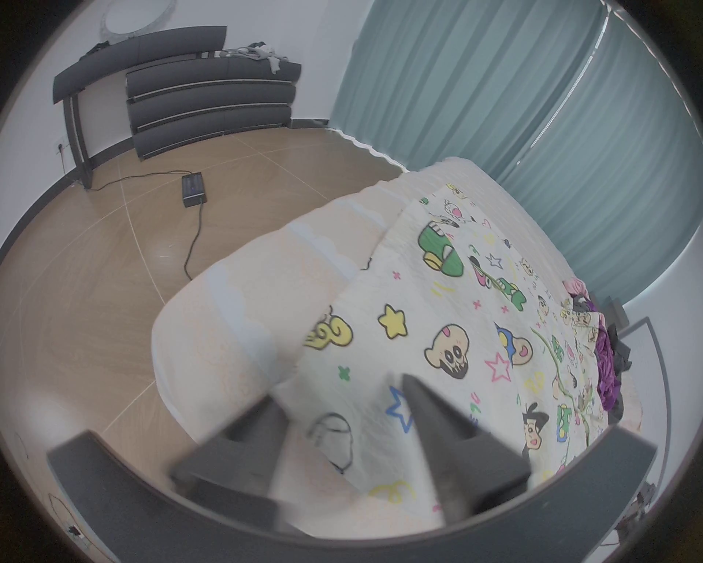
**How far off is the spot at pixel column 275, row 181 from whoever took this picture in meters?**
approx. 0.854 m

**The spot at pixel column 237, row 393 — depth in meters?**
approx. 0.073 m

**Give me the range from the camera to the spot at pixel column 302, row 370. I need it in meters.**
approx. 0.089 m

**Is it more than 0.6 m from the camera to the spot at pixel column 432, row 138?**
yes

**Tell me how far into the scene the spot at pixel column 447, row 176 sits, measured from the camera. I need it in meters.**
approx. 0.429 m

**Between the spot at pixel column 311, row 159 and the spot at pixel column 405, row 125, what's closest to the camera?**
the spot at pixel column 311, row 159

